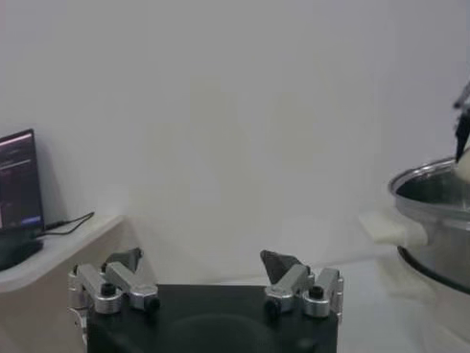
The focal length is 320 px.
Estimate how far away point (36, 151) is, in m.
0.80
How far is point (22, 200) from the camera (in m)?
0.77
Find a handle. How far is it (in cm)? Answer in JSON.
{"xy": [391, 228], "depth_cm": 31.3}
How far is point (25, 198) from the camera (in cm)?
76.4
